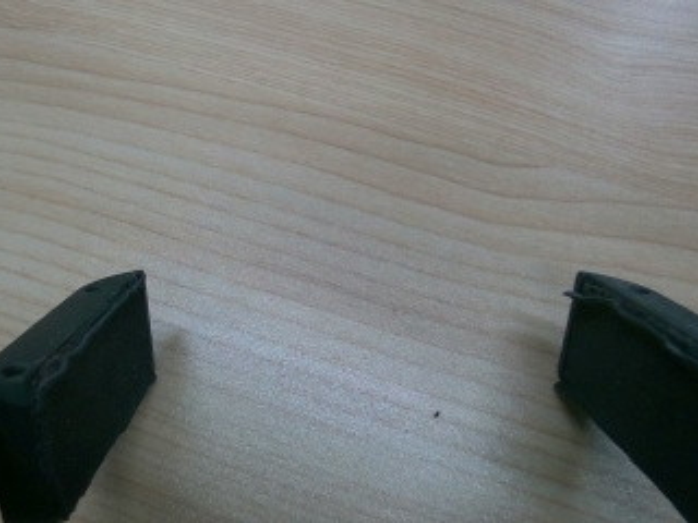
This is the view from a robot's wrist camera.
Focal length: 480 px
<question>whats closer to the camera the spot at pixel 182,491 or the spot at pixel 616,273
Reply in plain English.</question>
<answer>The spot at pixel 182,491 is nearer the lens.</answer>
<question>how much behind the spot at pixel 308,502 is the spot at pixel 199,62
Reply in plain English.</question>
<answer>0.052 meters more distance.</answer>
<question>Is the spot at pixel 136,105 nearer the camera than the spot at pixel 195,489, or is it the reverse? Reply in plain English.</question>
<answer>The spot at pixel 195,489, by the look of it.</answer>
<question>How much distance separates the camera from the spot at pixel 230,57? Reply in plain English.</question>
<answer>Roughly 0.141 meters from the viewpoint.</answer>
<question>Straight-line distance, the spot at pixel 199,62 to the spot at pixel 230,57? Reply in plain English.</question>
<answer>Straight line: 0.009 meters.</answer>
